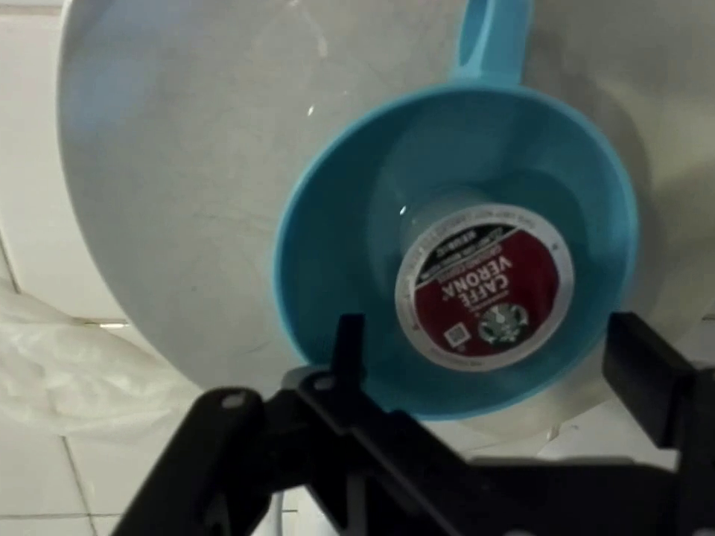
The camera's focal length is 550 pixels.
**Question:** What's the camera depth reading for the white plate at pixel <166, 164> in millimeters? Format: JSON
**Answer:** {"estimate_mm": 179}

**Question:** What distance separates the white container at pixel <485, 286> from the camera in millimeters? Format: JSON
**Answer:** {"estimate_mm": 147}

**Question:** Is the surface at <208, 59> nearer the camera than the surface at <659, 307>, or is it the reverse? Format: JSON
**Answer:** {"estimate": "surface at <208, 59>"}

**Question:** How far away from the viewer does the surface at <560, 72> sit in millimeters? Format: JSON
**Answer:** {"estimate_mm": 172}

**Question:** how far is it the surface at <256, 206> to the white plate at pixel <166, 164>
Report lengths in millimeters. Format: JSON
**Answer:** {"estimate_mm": 31}

